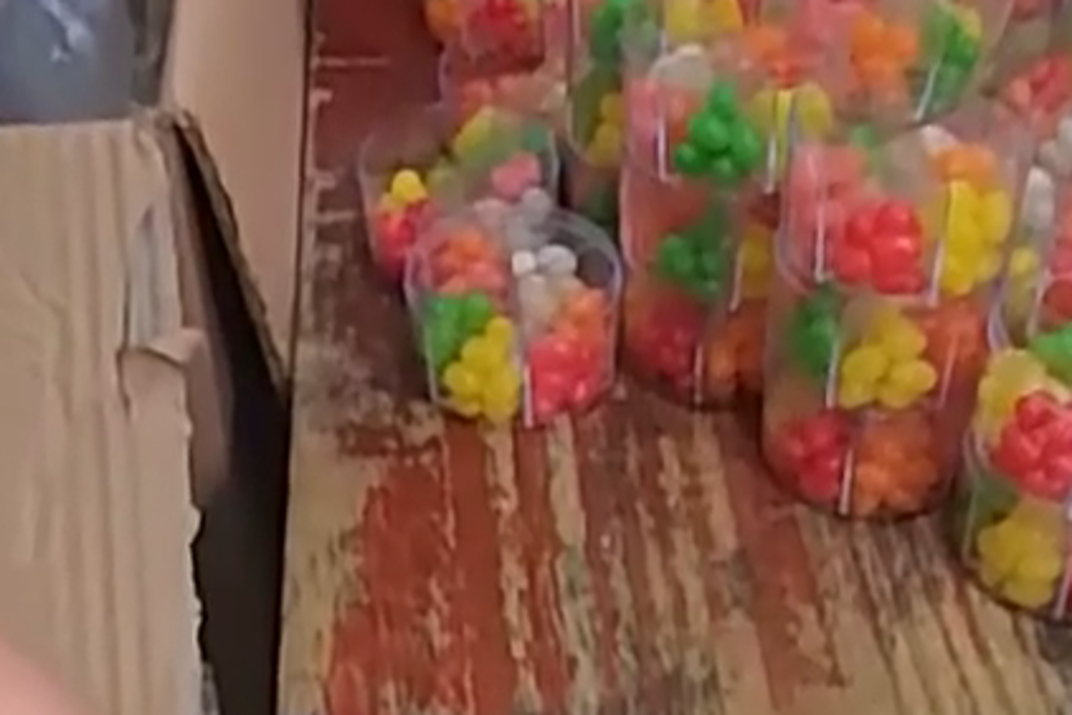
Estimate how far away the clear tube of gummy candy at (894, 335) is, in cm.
49.0
